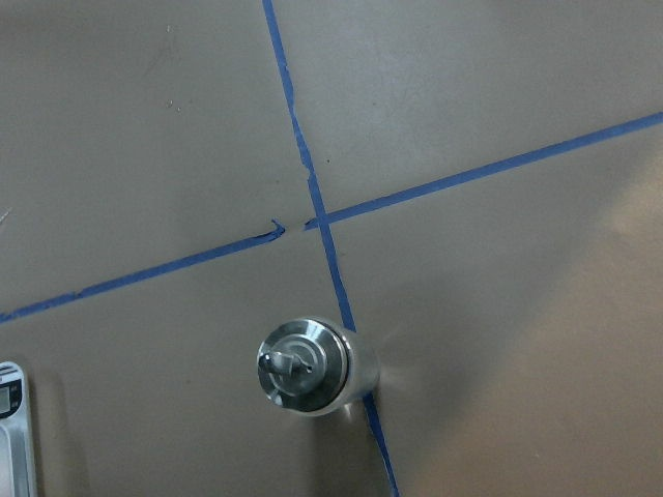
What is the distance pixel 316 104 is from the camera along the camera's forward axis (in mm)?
492

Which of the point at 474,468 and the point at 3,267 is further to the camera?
the point at 3,267

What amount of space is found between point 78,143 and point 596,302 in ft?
1.782

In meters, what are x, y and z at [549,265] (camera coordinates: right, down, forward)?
(0.190, 0.016, 0.421)

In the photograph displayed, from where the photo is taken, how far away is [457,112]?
0.466 metres

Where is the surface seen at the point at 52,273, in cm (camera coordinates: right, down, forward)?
(-29.0, 2.8, 49.6)

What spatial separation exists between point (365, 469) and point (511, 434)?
0.410 feet

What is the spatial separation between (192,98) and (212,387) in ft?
0.990

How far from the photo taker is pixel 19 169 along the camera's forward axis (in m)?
0.532

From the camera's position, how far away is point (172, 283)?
1.548ft

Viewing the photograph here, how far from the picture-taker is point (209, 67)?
20.53 inches

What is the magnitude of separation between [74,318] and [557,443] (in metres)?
0.460

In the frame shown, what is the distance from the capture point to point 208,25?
0.534 meters

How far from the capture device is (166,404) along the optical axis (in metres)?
0.446

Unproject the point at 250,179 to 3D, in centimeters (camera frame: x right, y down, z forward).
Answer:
(-8.3, -6.8, 48.4)

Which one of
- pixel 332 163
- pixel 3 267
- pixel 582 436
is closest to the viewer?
pixel 582 436

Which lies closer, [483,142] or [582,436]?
[582,436]

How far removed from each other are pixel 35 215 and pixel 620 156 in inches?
23.11

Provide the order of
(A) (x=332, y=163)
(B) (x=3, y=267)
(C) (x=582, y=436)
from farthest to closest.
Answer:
(B) (x=3, y=267), (A) (x=332, y=163), (C) (x=582, y=436)

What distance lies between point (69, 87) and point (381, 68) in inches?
13.95

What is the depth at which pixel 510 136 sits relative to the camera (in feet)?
1.485

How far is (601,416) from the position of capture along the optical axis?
38.8 cm

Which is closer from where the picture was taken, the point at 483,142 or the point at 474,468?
the point at 474,468
